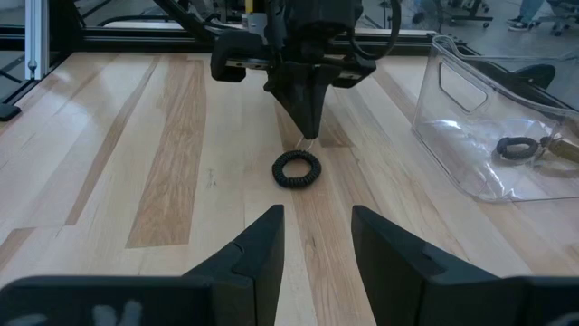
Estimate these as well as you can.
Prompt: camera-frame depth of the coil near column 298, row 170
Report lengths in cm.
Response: approximately 29.6 centimeters

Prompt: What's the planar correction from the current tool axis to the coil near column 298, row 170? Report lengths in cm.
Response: 0.5 centimeters left / 5.3 centimeters down

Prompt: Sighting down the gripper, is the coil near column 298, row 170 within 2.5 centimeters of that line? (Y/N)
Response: N

